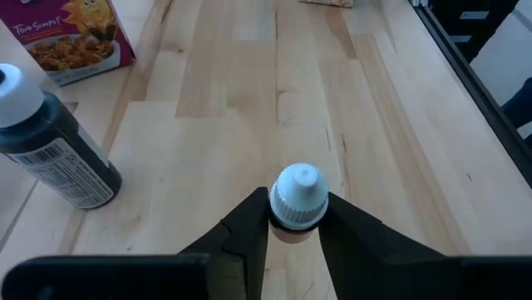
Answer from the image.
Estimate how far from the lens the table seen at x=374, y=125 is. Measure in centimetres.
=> about 22.9 cm
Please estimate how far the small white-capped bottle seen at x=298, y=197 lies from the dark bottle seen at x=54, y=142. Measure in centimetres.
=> about 12.8 cm
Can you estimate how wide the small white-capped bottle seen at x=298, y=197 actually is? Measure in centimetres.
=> about 1.8 cm
